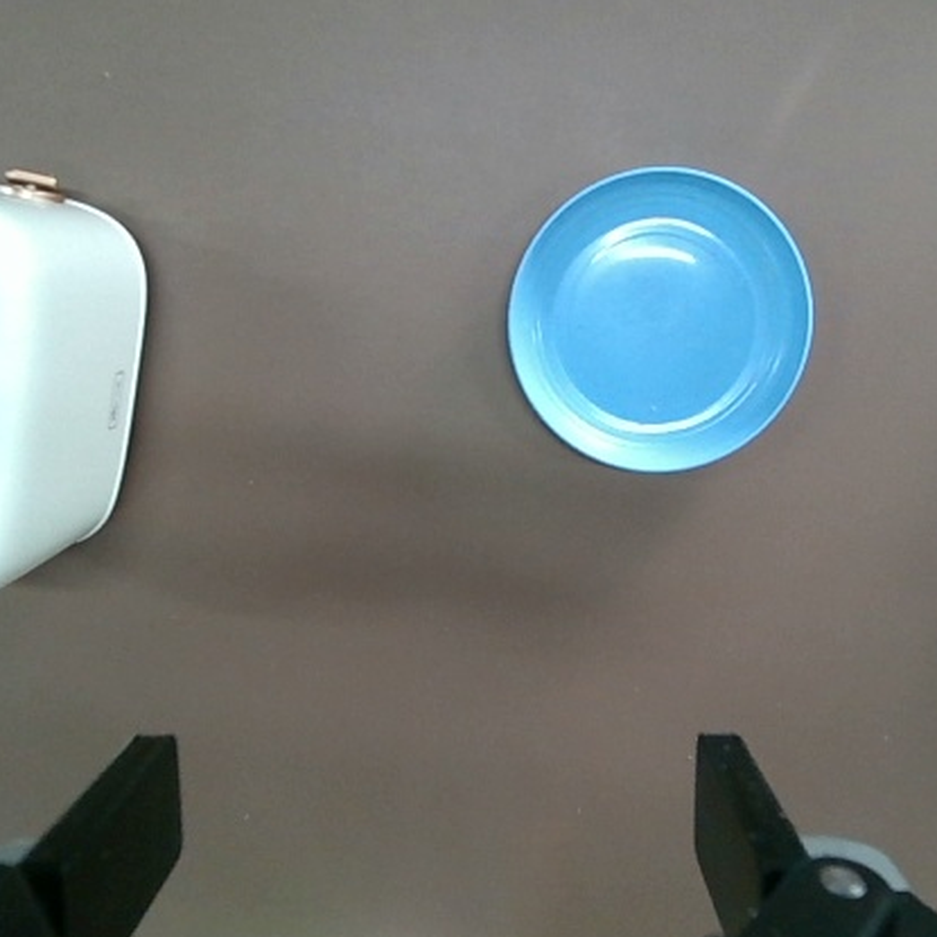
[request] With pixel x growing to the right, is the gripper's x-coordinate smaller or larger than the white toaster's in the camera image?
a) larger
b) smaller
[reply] a
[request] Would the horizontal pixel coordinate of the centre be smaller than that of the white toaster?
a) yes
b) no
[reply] b
